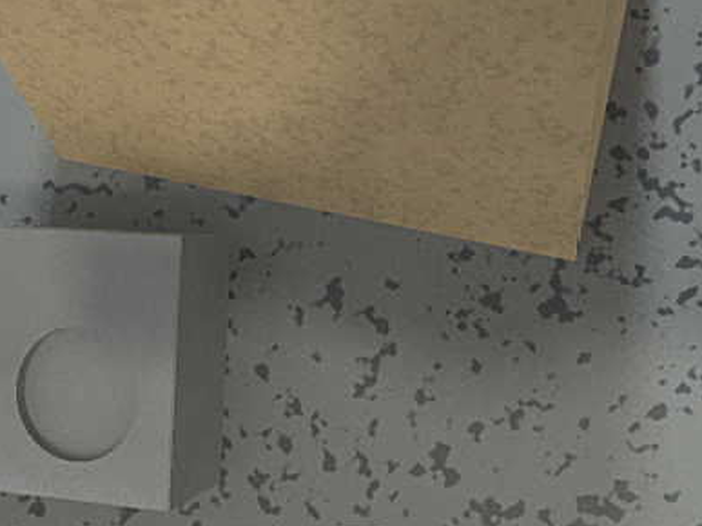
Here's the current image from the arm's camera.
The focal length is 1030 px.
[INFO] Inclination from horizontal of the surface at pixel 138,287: 0 deg
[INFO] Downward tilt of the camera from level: 75 deg
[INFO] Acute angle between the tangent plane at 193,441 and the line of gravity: 0 deg
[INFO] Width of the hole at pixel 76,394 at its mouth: 0.03 meters
